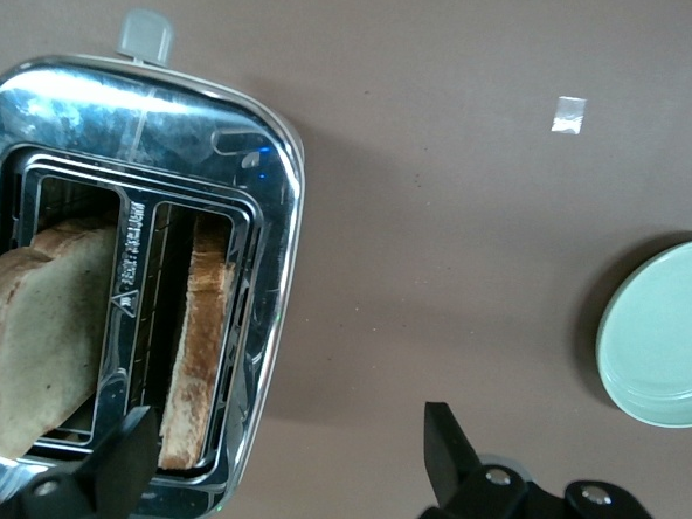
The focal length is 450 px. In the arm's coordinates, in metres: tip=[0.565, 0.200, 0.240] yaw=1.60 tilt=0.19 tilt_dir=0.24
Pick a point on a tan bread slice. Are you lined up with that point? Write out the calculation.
Tan bread slice: pixel (28, 329)
Spot straight below the gripper: (298, 239)
Offset right in the image ≈ -0.113 m
Offset up in the image ≈ 0.020 m (measured in the arm's xy plane; from this camera angle, the point appears below the landing spot)
Image right, in the arm's axes = (cos(yaw), sin(yaw)) = (cos(1.60), sin(1.60)) = (-0.029, 1.000)
Image up, in the arm's axes = (-sin(yaw), cos(yaw)) = (-1.000, -0.029)
Move = offset right · image right + offset up · image up = -0.113 · (-0.029, 1.000) + 0.020 · (-1.000, -0.029) = (-0.017, -0.114) m
Target = tip + move = (0.565, 0.200) + (-0.017, -0.114) = (0.548, 0.086) m
Distance to move = √((-0.017)² + (-0.114)²) = 0.115 m
Lined up (within 0.02 m)? 0.115 ≥ 0.02, so no
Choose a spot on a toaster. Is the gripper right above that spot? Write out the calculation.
Toaster: pixel (75, 136)
Spot straight below the gripper: (298, 239)
Offset right in the image ≈ -0.092 m
Offset up in the image ≈ 0.099 m
Image right, in the arm's axes = (cos(yaw), sin(yaw)) = (cos(1.60), sin(1.60)) = (-0.029, 1.000)
Image up, in the arm's axes = (-sin(yaw), cos(yaw)) = (-1.000, -0.029)
Move = offset right · image right + offset up · image up = -0.092 · (-0.029, 1.000) + 0.099 · (-1.000, -0.029) = (-0.096, -0.095) m
Target = tip + move = (0.565, 0.200) + (-0.096, -0.095) = (0.469, 0.105) m
Distance to move = √((-0.096)² + (-0.095)²) = 0.135 m
Lined up (within 0.02 m)? 0.135 ≥ 0.02, so no
